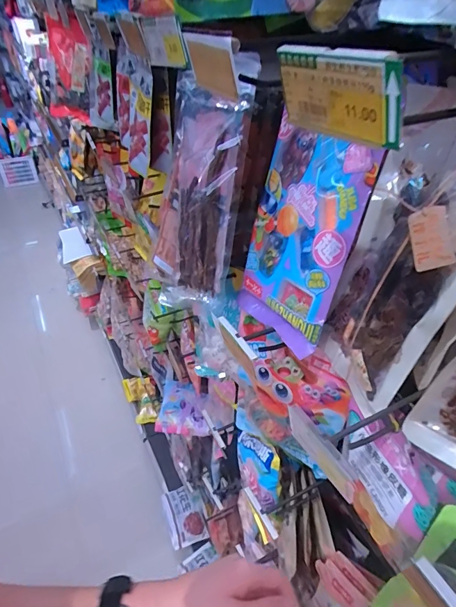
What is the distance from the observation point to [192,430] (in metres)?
0.94

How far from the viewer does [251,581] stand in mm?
382

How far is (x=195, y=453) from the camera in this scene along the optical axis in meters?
1.33

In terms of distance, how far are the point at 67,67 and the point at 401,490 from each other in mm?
1263

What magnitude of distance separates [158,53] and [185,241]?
0.20 m

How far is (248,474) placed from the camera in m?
0.74

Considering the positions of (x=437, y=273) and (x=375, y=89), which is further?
(x=437, y=273)

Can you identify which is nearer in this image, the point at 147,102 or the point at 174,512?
the point at 147,102

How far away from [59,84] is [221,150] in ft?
2.90

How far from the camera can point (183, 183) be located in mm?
486

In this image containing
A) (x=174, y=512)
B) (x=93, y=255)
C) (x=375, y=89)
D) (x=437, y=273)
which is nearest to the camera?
(x=375, y=89)

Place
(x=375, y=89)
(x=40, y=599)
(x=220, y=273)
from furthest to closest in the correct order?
(x=220, y=273), (x=40, y=599), (x=375, y=89)

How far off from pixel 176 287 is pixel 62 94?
3.056 feet

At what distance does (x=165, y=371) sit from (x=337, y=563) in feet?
2.65

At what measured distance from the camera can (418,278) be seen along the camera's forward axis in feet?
1.06

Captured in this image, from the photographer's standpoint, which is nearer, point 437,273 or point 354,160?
point 437,273

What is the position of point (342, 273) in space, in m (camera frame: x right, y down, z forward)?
(0.120, -0.031, 0.415)

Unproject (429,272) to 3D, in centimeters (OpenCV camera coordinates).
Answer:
(16.1, -2.5, 31.5)

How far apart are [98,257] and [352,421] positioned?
169.6 cm

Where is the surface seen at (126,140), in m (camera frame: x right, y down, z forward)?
(-0.195, -0.312, 0.755)

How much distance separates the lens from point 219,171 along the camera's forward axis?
451mm

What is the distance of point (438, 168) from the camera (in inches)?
12.29

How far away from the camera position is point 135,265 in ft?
4.33
